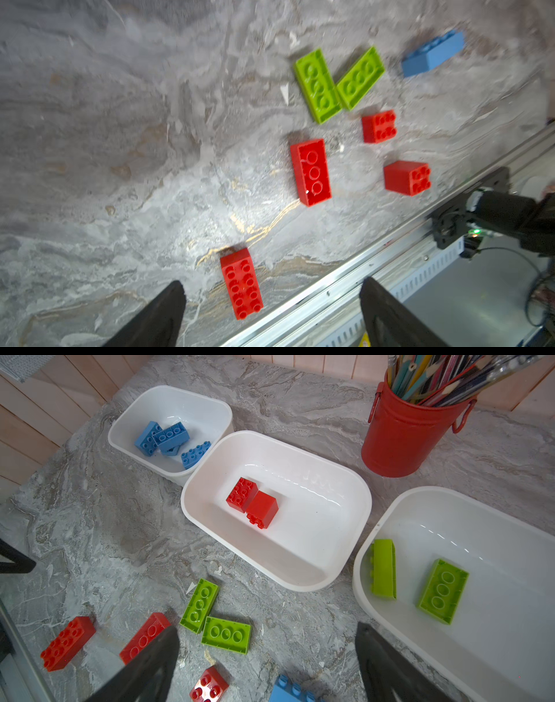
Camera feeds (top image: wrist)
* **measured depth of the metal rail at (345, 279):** 0.28 m
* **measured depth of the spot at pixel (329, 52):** 0.21 m
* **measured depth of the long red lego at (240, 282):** 0.20 m
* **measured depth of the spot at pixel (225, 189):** 0.20 m
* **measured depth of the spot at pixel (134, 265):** 0.18 m
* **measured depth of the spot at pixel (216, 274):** 0.21 m
